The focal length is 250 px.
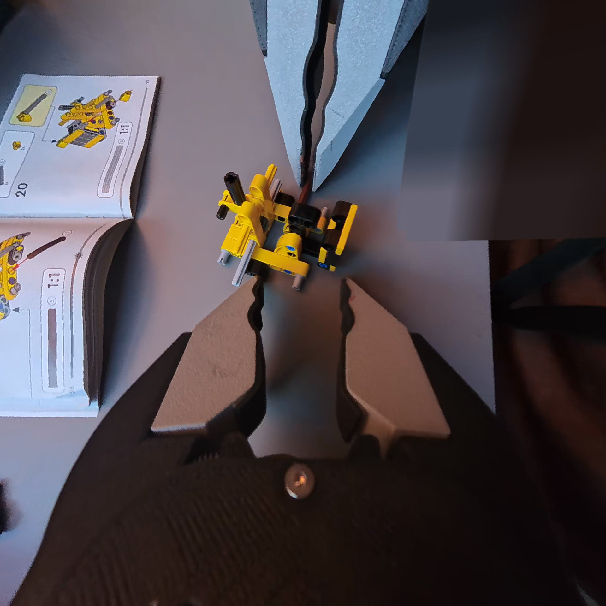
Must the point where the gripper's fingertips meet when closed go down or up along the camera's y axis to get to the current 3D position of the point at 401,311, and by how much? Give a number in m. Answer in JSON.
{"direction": "down", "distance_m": 0.020}

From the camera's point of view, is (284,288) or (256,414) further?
(284,288)

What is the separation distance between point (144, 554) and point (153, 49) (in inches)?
11.91

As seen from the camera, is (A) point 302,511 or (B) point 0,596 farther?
(B) point 0,596

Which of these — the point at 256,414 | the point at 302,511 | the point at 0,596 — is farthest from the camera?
the point at 0,596

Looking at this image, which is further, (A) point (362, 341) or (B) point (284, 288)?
(B) point (284, 288)

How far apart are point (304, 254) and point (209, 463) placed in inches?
4.77

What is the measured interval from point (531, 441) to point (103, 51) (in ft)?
1.316

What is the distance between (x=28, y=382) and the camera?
0.424ft

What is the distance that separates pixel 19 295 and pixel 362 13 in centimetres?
20.8

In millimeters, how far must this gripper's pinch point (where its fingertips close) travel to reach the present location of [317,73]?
128

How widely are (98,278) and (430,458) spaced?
6.61 inches

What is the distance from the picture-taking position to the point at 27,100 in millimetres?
185

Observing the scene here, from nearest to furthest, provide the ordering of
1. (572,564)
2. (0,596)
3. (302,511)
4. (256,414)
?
(302,511)
(256,414)
(0,596)
(572,564)

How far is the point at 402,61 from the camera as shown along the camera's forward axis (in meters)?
0.198

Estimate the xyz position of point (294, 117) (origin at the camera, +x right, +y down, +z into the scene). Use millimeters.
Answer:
(-4, -101, 138)

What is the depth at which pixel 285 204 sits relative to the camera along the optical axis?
0.157 metres

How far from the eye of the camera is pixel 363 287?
0.156 m

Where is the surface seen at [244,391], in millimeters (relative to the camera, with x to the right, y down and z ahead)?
(-16, 25, 71)

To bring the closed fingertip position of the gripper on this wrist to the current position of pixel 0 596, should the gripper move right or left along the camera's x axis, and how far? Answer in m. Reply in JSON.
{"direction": "left", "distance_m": 0.141}

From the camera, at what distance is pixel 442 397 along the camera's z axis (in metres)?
0.070

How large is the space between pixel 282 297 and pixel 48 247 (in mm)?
126

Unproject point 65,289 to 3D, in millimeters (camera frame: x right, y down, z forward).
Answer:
(-120, -7, 128)

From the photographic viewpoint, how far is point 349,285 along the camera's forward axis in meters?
0.121

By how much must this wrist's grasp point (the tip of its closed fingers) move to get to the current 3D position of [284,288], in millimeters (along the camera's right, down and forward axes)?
(-11, 6, 3)

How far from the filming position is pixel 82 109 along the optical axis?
0.184 metres

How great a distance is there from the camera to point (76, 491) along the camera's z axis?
0.052m
